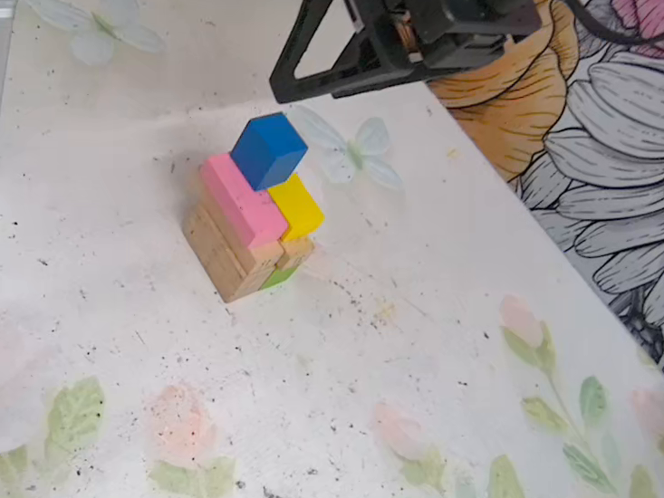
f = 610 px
[request] Tell me the distance from the viewpoint to the surface at (474, 335). Measure in mm. Return JSON.
[reply] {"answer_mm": 529}
[request] Am I right that the surface at (70, 161) is closer to the camera than the surface at (29, 485), or not? Return JSON.
[reply] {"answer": false}
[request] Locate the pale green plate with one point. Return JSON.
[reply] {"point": null}
[request] Find a dark blue cube. Give the pixel, then the depth in mm. Return JSON.
[reply] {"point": [268, 148], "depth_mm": 378}
